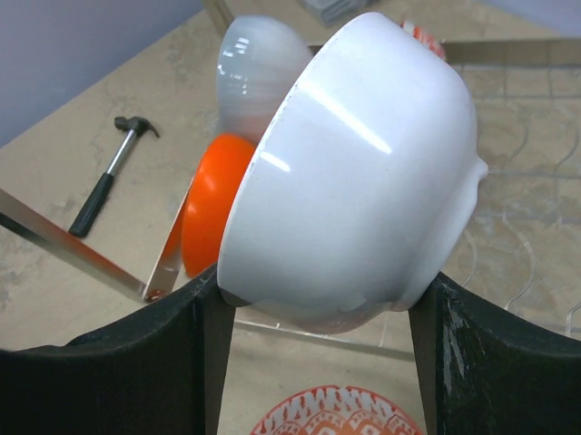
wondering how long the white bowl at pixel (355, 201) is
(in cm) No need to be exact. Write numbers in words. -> Nine centimetres.
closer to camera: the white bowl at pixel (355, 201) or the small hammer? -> The white bowl.
